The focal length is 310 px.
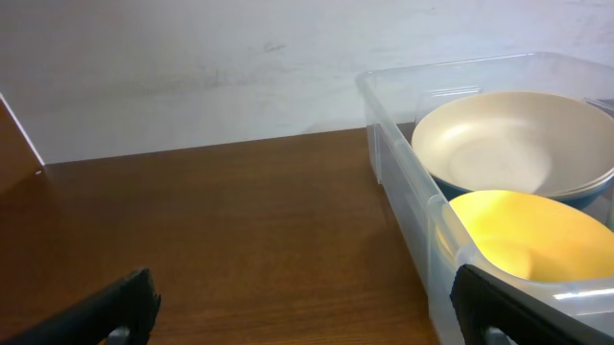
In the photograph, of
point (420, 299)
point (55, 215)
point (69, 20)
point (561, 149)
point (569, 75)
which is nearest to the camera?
point (420, 299)

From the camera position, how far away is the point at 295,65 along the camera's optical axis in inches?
22.49

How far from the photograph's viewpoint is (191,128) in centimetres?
62.6

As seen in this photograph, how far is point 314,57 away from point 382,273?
40.7 centimetres

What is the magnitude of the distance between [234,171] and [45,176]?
1.311 ft

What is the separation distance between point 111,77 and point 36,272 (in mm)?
367

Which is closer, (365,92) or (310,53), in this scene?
(365,92)

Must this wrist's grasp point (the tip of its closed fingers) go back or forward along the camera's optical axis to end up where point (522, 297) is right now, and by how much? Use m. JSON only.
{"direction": "back", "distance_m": 0.024}

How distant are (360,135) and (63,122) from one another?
591mm

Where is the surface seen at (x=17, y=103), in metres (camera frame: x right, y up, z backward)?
(-0.562, 0.137, -0.597)

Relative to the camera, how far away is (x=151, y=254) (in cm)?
37.2

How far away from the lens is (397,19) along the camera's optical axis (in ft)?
1.760

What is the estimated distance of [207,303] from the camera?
0.301 metres

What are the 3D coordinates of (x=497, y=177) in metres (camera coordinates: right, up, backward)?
(0.236, -0.005, -0.385)

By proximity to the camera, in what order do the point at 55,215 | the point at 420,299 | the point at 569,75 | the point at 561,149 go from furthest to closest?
the point at 55,215
the point at 569,75
the point at 561,149
the point at 420,299

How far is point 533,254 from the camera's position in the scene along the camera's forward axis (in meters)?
0.276

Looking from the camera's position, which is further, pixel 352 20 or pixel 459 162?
pixel 352 20

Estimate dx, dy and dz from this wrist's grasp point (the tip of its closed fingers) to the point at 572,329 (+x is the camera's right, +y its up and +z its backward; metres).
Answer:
(0.051, 0.004, 0.037)

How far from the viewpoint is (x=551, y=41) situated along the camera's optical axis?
0.554 m

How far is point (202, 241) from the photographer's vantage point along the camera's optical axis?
15.10 inches

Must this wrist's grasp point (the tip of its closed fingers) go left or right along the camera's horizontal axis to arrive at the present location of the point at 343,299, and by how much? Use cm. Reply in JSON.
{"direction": "right", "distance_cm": 3.4}

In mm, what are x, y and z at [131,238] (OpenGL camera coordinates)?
(-230, -84, -404)

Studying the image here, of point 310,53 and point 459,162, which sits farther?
point 310,53

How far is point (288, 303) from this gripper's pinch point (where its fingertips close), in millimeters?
215

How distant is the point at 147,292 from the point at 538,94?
0.486 metres

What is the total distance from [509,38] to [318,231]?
50.0cm

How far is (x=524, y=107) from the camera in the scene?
1.347ft
